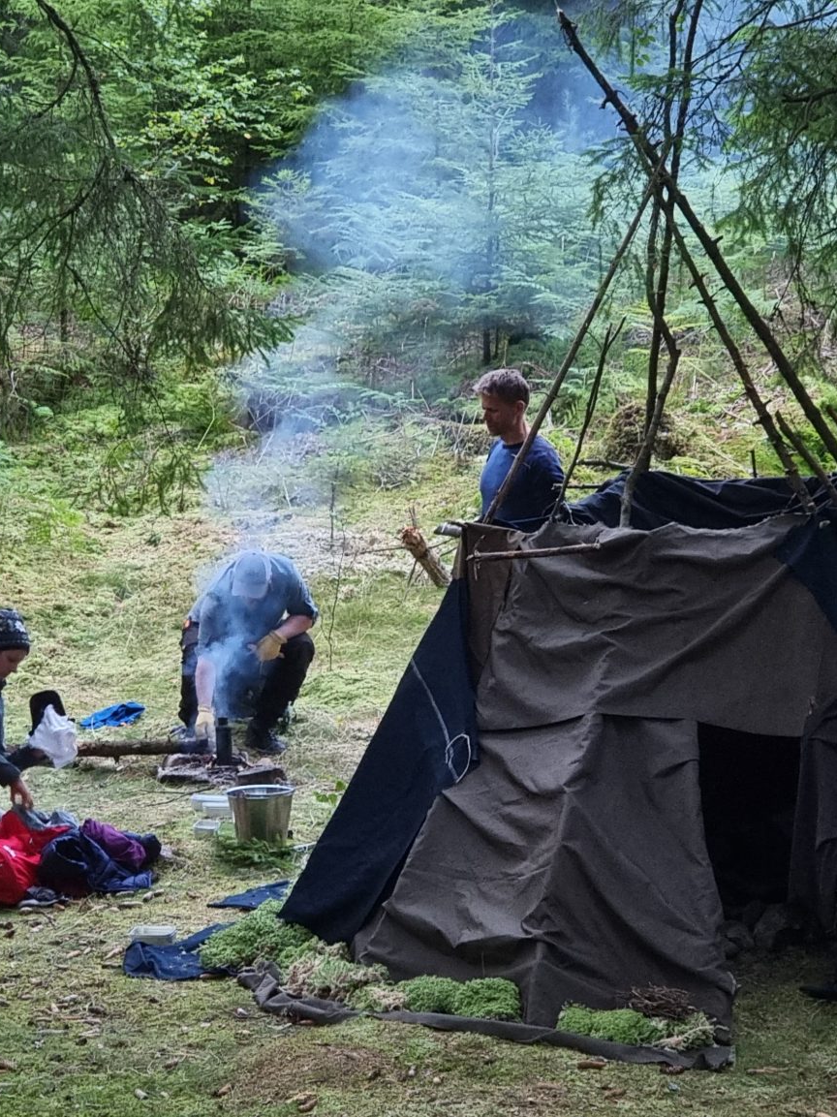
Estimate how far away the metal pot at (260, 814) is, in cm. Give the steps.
Edges: (226, 795), (293, 795)
Actual span ≈ 32.2 cm
Apparent span = 293 - 226 = 67 px
Focal length ≈ 1500 px
Distance = focal length × actual span / apparent span = 1500 × 32.2 / 67 = 720.9 cm
